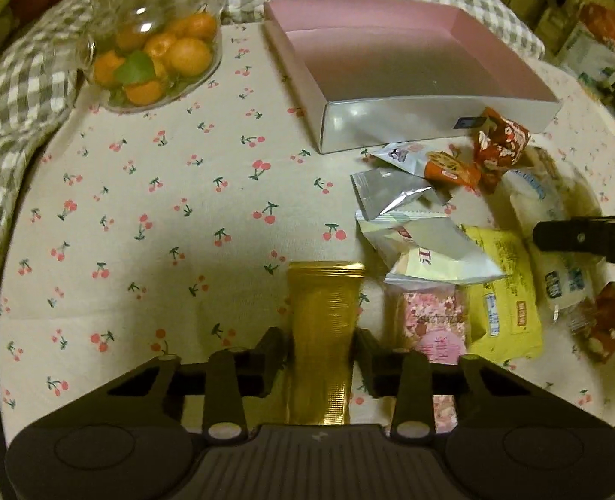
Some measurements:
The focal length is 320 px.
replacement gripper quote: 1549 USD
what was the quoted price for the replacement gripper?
1549 USD
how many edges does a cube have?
12 edges
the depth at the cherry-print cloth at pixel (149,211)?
roughly 19.4 centimetres
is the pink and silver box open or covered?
It's open, with no lid on it.
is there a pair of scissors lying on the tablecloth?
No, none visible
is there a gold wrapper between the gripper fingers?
Yes, there is
